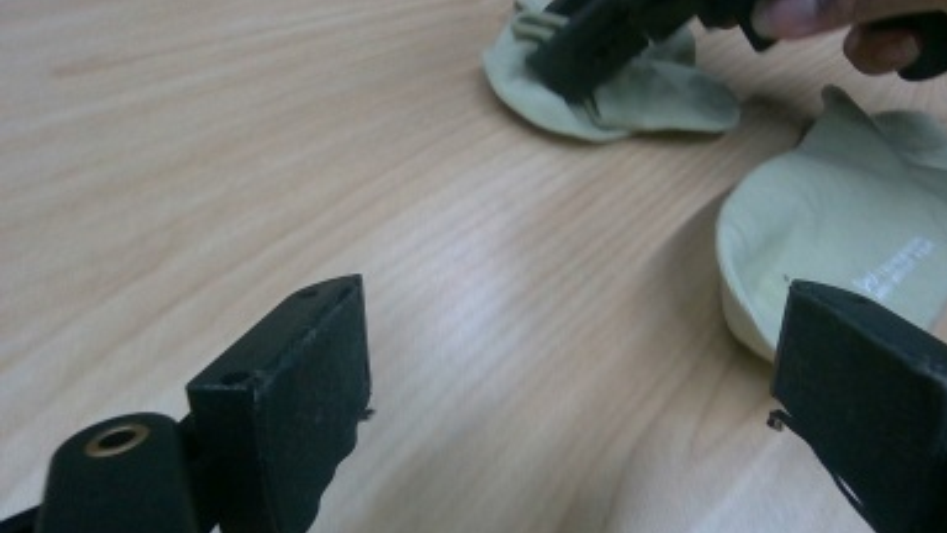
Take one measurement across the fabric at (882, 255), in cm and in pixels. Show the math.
Physical size ≈ 7.3 cm
Endpoints: (777, 158), (940, 309)
Size in pixels = √((940 − 777)² + (309 − 158)²) = 222 px
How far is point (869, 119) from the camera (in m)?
0.228
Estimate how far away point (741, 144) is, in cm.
22.0
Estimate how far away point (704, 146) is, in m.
0.215
